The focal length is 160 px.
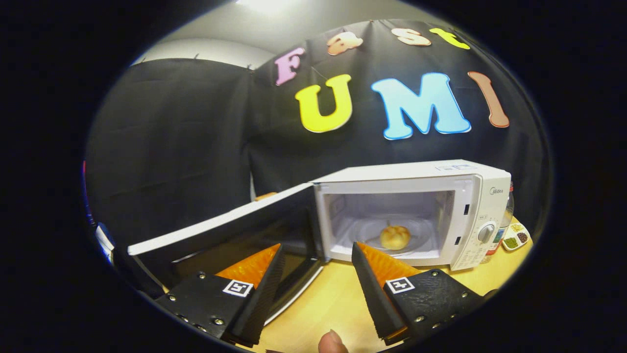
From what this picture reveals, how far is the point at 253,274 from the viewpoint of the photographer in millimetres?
85

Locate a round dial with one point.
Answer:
(486,233)

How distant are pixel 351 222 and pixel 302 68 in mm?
928

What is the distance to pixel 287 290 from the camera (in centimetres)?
22.2

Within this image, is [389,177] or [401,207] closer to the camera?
[389,177]

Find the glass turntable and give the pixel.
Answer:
[421,234]

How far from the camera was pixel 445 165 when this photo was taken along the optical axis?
0.286 metres

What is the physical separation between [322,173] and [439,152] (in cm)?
49.4

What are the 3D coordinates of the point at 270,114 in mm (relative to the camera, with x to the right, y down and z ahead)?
(-273, -450, 822)

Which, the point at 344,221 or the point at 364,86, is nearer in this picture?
the point at 344,221

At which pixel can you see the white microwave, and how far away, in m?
[416,211], 0.444 m

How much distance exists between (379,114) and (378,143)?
12.8cm

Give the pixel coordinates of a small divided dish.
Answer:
[515,237]

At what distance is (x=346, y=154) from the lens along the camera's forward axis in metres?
0.631

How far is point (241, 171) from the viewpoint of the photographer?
919 mm

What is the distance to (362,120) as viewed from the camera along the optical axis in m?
0.565

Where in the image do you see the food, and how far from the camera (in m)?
[395,237], 0.298 m

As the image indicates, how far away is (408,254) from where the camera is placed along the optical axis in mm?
278

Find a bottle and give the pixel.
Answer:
(504, 220)

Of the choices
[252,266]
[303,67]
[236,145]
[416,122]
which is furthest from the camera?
[236,145]

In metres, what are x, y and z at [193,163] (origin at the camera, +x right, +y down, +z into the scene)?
(-0.682, -0.126, 0.682)

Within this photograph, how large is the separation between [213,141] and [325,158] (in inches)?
26.38

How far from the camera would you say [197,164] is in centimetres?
70.2
